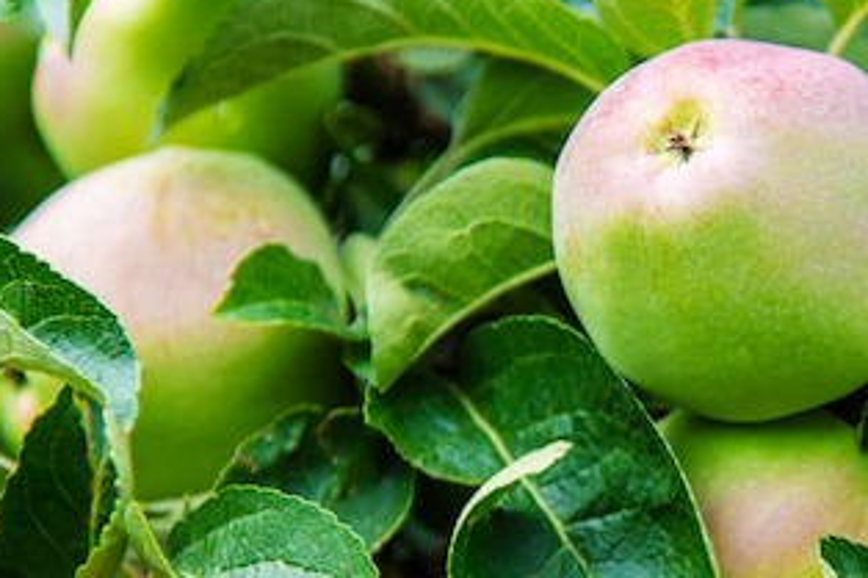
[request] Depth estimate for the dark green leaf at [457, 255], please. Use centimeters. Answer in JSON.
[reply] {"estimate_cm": 60.1}
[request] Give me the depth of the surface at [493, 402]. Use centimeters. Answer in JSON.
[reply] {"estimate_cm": 60.8}
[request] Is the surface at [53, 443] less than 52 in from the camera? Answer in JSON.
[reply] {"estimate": true}
